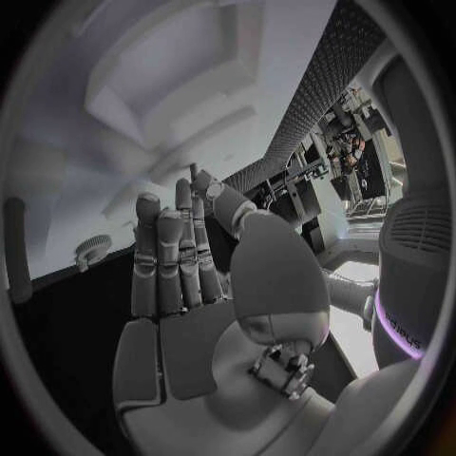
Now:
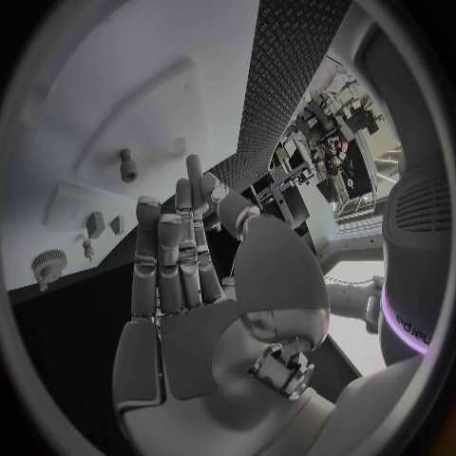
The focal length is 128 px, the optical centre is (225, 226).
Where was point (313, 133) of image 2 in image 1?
[330, 128]
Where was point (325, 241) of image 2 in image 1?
[334, 239]
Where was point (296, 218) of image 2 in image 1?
[308, 212]
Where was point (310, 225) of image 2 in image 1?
[321, 221]
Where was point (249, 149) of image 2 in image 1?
[273, 153]
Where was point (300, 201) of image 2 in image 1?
[313, 196]
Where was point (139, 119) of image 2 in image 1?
[210, 143]
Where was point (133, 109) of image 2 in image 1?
[209, 137]
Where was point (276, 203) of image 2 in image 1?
[289, 195]
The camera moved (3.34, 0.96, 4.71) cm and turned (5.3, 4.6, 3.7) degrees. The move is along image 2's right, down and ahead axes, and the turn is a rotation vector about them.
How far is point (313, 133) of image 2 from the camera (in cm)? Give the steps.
Match in image 1: (330, 128)
Lens distortion: too large to triangulate
Estimated depth ≈ 166.2 cm
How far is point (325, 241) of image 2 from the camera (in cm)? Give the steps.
Match in image 1: (334, 239)
Lens distortion: too large to triangulate
Estimated depth ≈ 302.8 cm
